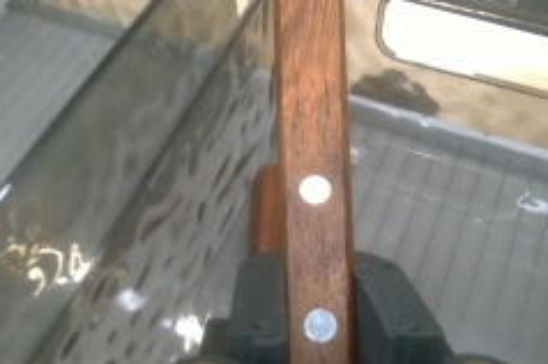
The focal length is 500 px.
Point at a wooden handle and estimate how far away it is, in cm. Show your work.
Position in the image: (314, 134)
Endpoints: (285, 186), (349, 184)
Span in pixels = sqrt((349 - 285)**2 + (186 - 184)**2) = 64 px
True span ~ 1.2 cm
Depth = focal length * true span / span in pixels = 500 * 1.2 / 64 = 9.4 cm
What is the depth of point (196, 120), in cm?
15.4
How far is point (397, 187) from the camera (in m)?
0.219
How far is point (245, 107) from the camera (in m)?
0.186
